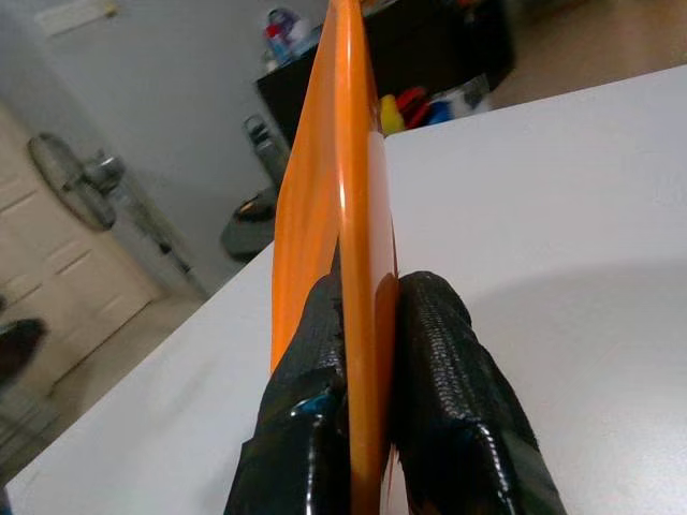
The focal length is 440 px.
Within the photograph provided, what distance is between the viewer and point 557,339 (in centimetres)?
24.5

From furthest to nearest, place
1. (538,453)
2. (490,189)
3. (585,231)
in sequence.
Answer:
(490,189)
(585,231)
(538,453)

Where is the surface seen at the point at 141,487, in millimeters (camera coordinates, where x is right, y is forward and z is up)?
(-146, 318, -168)

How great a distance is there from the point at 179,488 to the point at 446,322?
0.981 feet

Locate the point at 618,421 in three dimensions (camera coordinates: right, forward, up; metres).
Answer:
(0.123, 0.196, -0.074)

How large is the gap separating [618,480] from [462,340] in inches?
6.44

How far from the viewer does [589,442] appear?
0.637 feet

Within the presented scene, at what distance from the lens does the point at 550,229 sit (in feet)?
1.08

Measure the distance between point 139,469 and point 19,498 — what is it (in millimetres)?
146

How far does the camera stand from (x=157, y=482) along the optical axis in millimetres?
314

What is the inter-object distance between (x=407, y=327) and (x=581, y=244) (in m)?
0.27

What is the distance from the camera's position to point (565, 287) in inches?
10.78

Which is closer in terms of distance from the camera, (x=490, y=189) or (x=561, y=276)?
(x=561, y=276)

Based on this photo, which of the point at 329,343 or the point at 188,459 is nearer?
the point at 329,343

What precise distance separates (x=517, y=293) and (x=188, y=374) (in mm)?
305

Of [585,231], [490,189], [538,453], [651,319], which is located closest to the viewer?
[538,453]

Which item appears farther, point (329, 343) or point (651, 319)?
point (651, 319)

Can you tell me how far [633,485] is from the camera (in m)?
0.17

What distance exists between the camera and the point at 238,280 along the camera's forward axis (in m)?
0.55

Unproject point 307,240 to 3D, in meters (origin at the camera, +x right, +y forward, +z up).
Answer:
(-0.015, 0.185, 0.006)

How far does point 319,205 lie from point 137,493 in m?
0.28

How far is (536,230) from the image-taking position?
335 millimetres

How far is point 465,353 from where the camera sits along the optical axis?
0.07 metres
